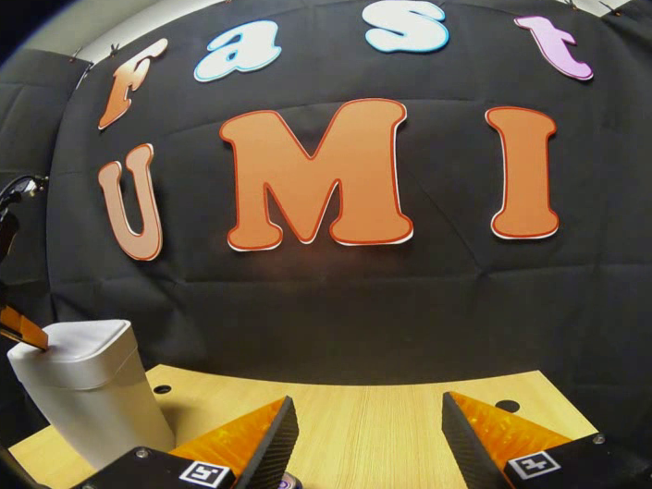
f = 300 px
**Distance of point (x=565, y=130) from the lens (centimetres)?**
41.8 centimetres.

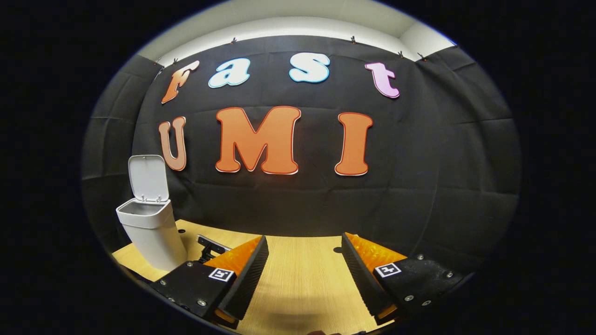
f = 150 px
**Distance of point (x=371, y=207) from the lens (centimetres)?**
64.6 centimetres.

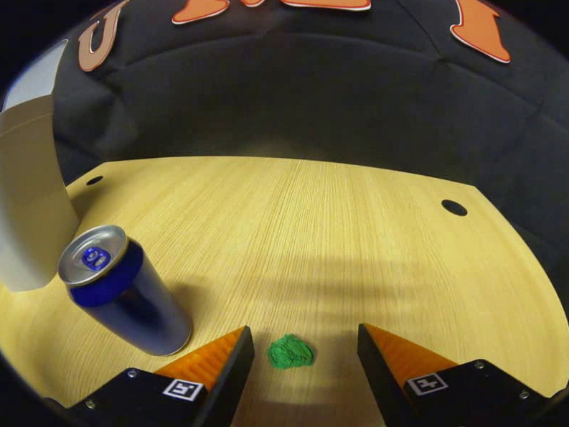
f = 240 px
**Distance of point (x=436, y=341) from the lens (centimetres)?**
14.0 centimetres.

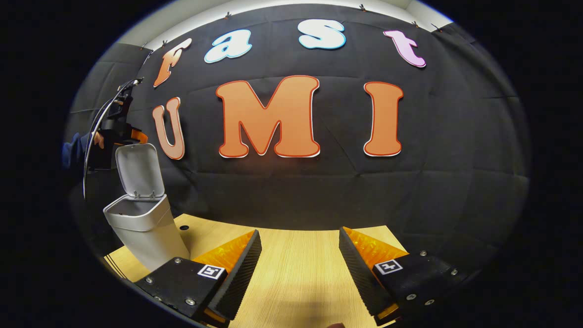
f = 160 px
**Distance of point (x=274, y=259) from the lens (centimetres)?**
44.7 centimetres.

